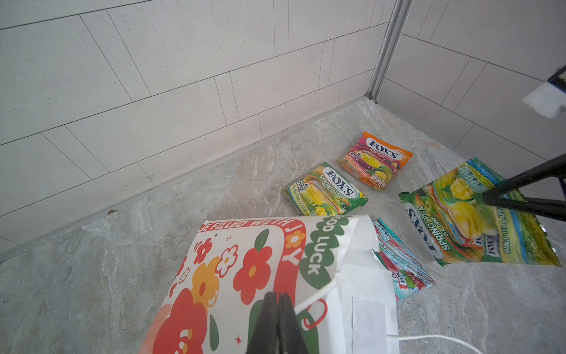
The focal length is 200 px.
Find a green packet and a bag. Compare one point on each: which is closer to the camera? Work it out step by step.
Green packet: at (323, 194), depth ≈ 43.6 cm
Bag: at (374, 160), depth ≈ 48.5 cm
Depths: 43.6 < 48.5
Closer to the camera: green packet
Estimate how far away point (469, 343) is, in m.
0.305
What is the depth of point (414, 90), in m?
0.626
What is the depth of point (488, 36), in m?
0.453
